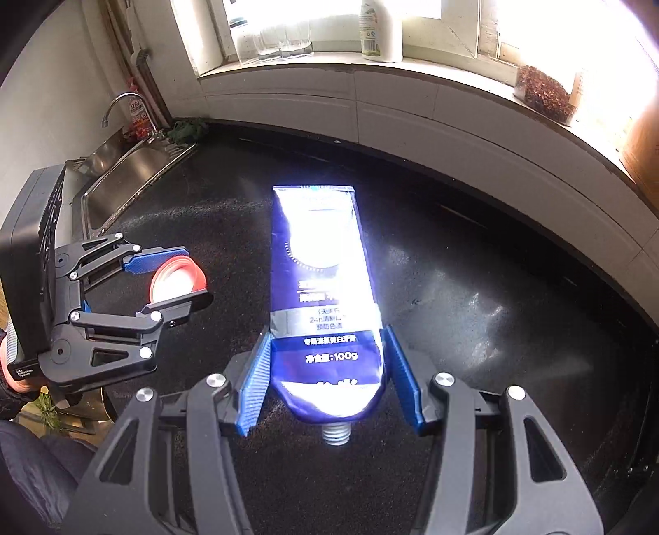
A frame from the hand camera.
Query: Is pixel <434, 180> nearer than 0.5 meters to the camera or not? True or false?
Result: True
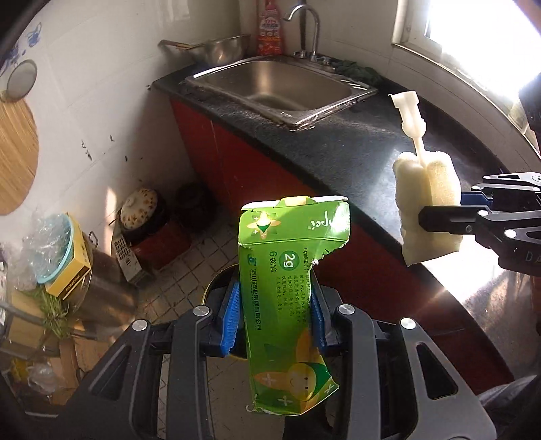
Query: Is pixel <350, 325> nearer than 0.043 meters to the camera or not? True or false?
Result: False
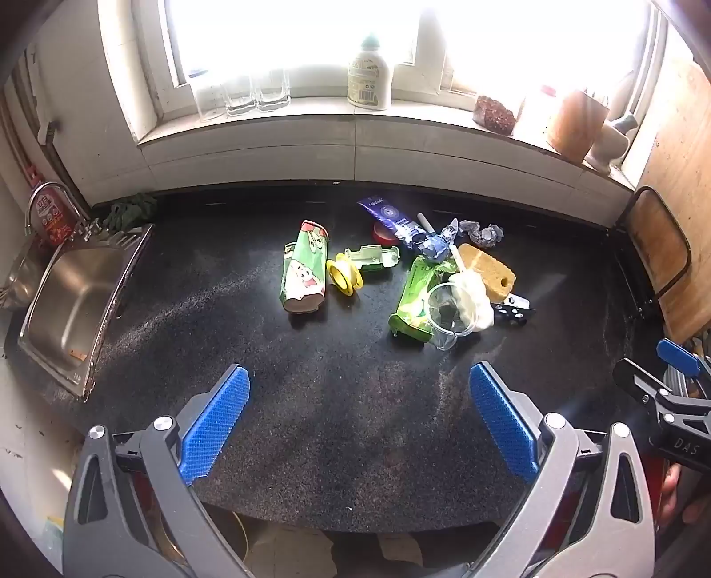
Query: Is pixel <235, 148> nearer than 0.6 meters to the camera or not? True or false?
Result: True
